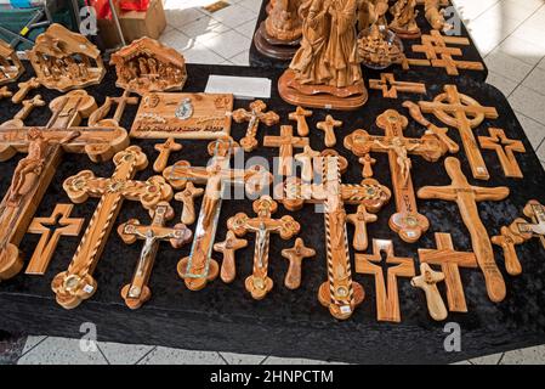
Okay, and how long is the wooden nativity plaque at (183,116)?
It measures roughly 0.18 m.
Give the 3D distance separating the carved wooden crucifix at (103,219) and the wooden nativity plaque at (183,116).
roughly 0.26 m
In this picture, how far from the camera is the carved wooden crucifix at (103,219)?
About 0.80 m from the camera.
